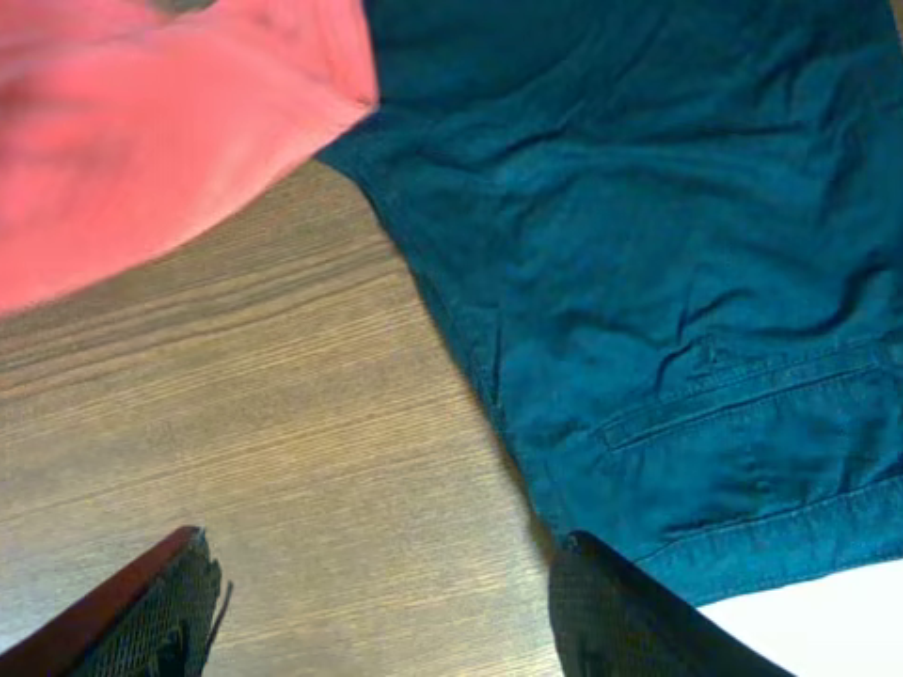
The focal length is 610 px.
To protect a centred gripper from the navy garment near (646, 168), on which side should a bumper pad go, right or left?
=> Right.
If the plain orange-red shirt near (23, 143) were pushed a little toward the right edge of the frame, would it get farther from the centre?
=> No.
